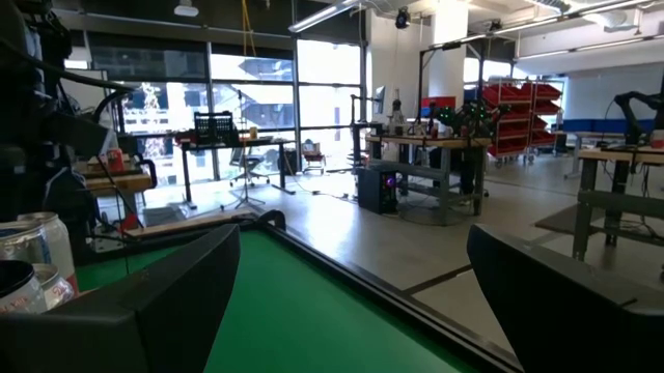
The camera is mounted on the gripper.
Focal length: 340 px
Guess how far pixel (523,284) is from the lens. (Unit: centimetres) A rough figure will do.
8 cm
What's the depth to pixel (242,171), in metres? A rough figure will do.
4.66 m
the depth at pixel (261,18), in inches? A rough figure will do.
183 in
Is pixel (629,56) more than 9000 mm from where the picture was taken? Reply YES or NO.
NO
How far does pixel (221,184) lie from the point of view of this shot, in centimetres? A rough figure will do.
453 cm
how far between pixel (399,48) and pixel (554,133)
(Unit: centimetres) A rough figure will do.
243 cm
